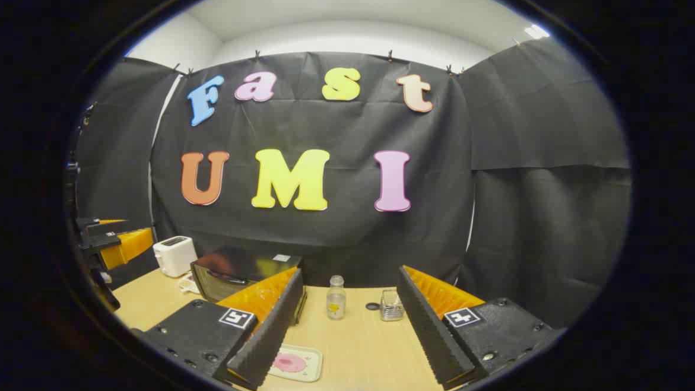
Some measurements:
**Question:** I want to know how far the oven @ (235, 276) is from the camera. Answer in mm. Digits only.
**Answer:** 422

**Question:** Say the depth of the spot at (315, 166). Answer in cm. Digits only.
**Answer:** 86.0

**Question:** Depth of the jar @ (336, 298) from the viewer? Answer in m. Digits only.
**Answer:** 0.492

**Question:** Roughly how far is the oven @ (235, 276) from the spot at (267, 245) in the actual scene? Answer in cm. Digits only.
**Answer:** 36.8

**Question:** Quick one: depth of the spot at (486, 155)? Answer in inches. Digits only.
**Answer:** 28.5

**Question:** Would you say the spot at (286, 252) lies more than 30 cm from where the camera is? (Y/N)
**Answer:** Y

